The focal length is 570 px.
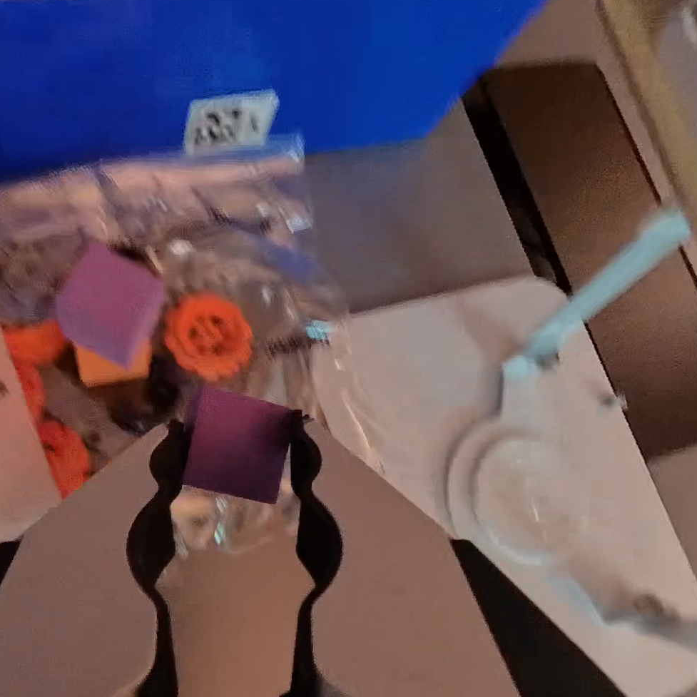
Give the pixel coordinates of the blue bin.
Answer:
[145, 62]

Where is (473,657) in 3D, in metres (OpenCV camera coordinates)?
(0.016, 0.040, 0.071)

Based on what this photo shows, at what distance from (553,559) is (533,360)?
0.330ft

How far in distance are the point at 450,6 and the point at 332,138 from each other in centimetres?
8.0

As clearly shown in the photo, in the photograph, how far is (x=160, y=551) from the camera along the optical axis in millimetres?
93

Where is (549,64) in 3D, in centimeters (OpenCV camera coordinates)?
(11.6, -16.7, 44.6)

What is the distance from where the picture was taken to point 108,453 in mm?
225

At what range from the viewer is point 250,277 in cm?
27.1

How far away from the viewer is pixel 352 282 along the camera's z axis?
1.052 feet

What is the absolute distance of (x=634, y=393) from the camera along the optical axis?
1.198 feet

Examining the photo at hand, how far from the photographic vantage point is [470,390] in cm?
31.7

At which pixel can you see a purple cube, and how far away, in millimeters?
(235, 447), 137 millimeters

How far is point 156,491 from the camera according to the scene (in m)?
0.097

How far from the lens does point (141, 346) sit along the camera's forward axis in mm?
204
